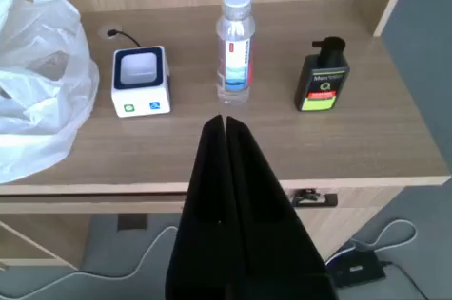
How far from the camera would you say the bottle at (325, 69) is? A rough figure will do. About 47 cm
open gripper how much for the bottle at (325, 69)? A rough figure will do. About 7 cm
